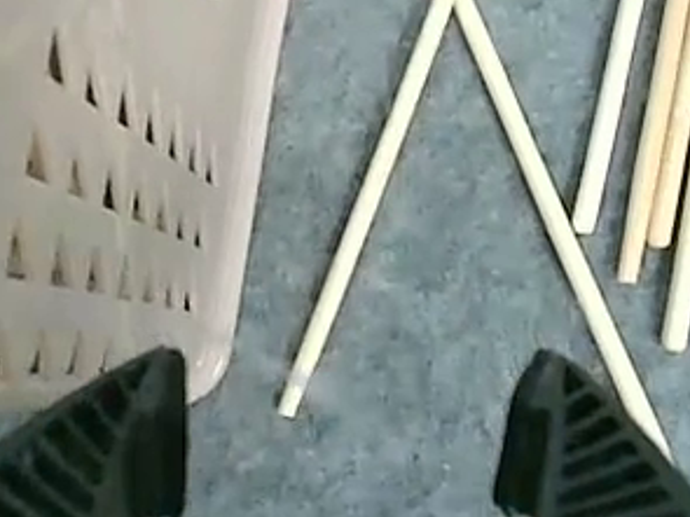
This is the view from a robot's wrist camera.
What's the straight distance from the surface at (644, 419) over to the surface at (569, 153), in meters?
0.067 m.

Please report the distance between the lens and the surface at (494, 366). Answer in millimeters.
269 mm.

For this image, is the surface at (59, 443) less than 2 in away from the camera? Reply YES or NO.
NO.

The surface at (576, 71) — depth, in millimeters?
276 mm.

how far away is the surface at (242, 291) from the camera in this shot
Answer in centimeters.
28.4 cm.

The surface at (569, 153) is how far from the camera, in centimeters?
27.3 cm.

